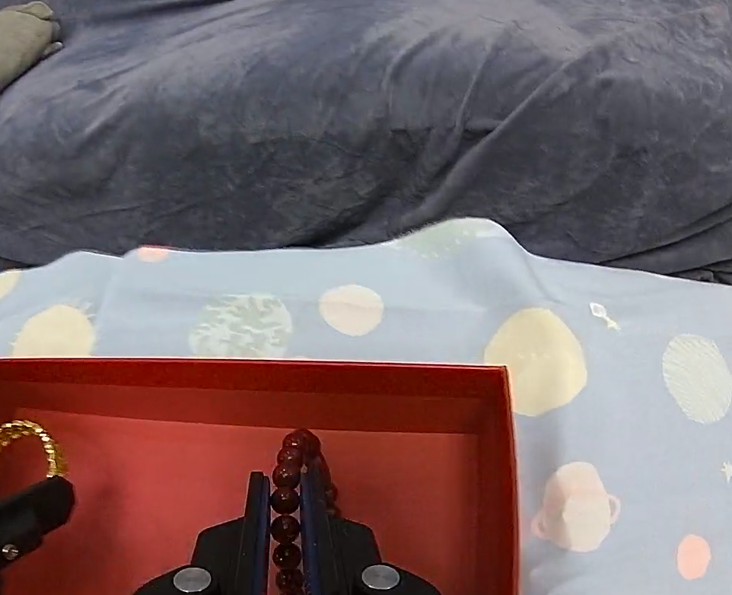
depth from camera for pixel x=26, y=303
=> 24.8 cm
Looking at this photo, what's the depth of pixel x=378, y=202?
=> 70.1 cm
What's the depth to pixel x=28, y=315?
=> 24.1 cm
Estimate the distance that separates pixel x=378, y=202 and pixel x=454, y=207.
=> 11.3 cm
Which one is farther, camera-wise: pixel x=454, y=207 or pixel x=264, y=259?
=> Pixel x=454, y=207
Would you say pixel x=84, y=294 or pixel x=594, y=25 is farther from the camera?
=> Pixel x=594, y=25
